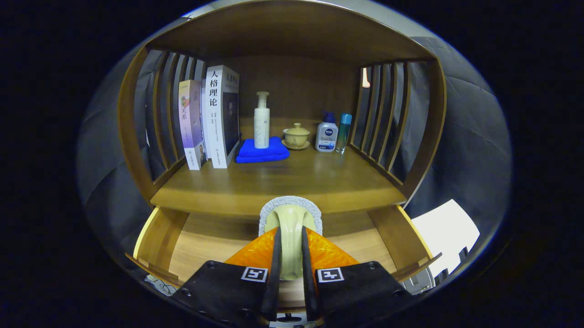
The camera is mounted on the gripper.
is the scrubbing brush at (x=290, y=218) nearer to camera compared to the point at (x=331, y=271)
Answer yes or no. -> no
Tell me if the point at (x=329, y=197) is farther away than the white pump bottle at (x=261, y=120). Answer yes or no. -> no
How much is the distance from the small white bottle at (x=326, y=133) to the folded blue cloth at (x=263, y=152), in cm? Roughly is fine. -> 20
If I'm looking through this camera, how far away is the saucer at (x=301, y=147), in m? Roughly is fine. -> 0.44
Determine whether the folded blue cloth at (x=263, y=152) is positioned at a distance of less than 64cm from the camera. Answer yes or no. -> yes
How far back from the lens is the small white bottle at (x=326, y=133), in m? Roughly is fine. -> 0.42
